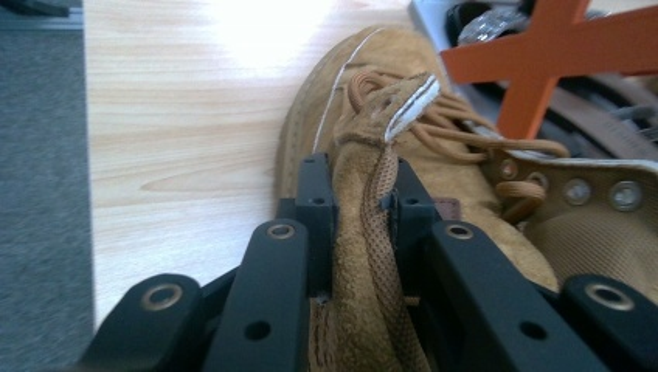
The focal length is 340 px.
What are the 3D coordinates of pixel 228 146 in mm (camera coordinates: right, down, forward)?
(-68, -27, 229)

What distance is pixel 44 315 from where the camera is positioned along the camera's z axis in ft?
2.22

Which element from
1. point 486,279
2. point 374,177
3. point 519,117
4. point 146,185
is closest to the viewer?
point 486,279

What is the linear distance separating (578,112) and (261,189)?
0.26 m

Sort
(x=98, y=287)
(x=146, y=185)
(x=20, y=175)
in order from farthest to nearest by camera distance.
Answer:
(x=20, y=175) > (x=146, y=185) > (x=98, y=287)

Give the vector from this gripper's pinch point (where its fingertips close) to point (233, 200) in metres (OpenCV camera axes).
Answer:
(-0.066, 0.014, 0.108)

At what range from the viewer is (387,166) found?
97 mm

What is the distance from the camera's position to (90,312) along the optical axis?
0.70m

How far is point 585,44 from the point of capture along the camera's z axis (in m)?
0.20

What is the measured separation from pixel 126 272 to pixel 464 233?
0.18 meters

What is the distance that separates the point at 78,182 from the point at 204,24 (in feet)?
2.36

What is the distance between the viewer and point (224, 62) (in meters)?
0.26

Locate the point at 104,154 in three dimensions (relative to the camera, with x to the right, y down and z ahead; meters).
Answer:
(-0.138, -0.020, 0.206)

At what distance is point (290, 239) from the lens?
7.4 cm

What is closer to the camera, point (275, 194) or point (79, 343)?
point (275, 194)

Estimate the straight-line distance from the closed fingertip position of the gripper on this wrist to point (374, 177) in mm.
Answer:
14

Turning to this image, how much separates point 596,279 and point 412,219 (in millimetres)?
38

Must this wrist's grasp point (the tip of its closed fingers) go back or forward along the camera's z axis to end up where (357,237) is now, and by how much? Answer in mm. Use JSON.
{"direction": "back", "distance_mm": 20}

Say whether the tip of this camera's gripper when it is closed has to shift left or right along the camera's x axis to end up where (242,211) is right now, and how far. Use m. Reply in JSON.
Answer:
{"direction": "left", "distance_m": 0.059}

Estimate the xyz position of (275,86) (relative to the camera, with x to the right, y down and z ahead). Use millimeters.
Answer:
(-41, -77, 260)

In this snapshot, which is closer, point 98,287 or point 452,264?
point 452,264

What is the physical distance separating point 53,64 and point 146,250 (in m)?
0.98

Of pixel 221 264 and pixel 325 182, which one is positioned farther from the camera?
pixel 221 264

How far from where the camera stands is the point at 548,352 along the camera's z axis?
0.154ft

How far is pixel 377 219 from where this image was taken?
3.53 inches

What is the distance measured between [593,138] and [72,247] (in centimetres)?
91.6

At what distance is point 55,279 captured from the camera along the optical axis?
2.307 ft
